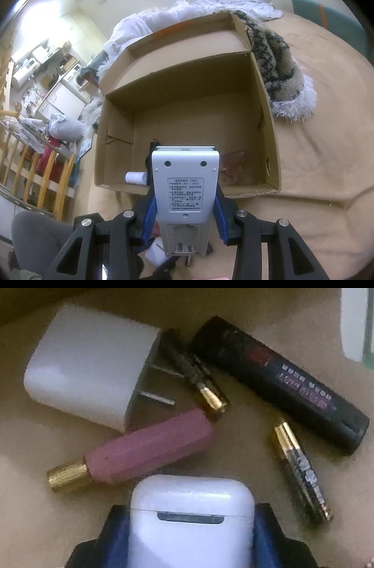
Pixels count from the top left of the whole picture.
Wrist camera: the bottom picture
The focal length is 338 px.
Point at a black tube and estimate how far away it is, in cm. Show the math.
Pixel: (282, 386)
Opposite edges: (268, 402), (294, 364)
Span in pixels = sqrt((294 - 268)**2 + (402 - 364)**2) = 46 px
Actual span ~ 1.9 cm
Depth = focal length * actual span / span in pixels = 338 * 1.9 / 46 = 14.0 cm
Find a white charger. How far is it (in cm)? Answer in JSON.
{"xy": [90, 367], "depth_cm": 11.9}
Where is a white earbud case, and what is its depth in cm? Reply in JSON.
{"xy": [189, 561], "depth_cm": 10.0}
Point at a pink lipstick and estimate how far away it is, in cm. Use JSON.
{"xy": [139, 455], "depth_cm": 11.9}
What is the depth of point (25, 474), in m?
0.130
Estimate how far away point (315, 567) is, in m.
0.078
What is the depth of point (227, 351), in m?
0.135
